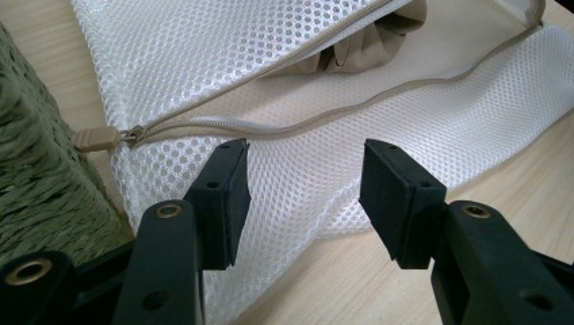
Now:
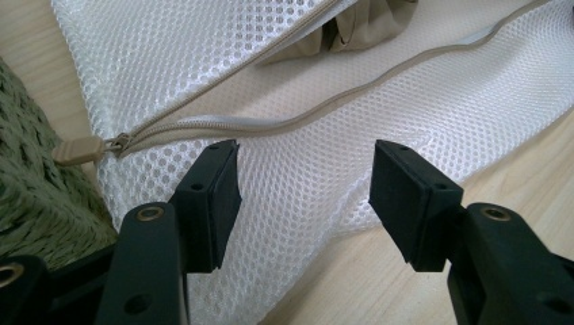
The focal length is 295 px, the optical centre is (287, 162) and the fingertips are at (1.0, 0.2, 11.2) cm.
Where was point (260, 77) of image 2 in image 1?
[260, 89]
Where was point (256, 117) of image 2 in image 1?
[259, 122]
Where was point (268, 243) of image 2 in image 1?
[260, 235]
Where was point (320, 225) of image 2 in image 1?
[307, 224]
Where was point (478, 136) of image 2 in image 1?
[449, 161]
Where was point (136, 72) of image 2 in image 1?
[152, 72]
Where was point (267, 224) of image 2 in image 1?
[261, 219]
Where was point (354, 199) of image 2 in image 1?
[337, 205]
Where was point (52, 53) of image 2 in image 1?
[64, 46]
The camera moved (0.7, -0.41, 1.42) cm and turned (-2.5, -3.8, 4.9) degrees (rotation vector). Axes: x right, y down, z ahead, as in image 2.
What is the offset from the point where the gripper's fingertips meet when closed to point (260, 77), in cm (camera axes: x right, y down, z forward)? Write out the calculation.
In image 1: (260, 89)
Lens distortion: small, but the point shifts too little to triangulate reliably
Depth ≈ 17.4 cm
Right of the camera = (x - centre x) × depth / focal length = (260 - 287) × 17.4 / 295 = -1.6 cm
Down from the camera = (y - centre y) × depth / focal length = (77 - 162) × 17.4 / 295 = -5.0 cm
Offset = (right, down, depth) - fingertips = (-1.6, -5.0, 17.4) - (1.0, 0.2, 11.2) = (-2.6, -5.2, 6.2) cm
Between the fingers? no
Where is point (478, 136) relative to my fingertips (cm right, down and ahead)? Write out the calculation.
In image 1: (449, 161)
Lens distortion: small
Corrected for the turn = (449, 161) rotated by (2.5, 3.8, -4.9) degrees = (475, 133)
Parallax in x = 475 - 478 = -3 px, too small to triangulate
Depth ≈ 17.4 cm
Right of the camera = (x - centre x) × depth / focal length = (478 - 287) × 17.4 / 295 = 11.3 cm
Down from the camera = (y - centre y) × depth / focal length = (136 - 162) × 17.4 / 295 = -1.5 cm
Offset = (right, down, depth) - fingertips = (11.3, -1.5, 17.4) - (1.0, 0.2, 11.2) = (10.3, -1.7, 6.2) cm
Between the fingers? no
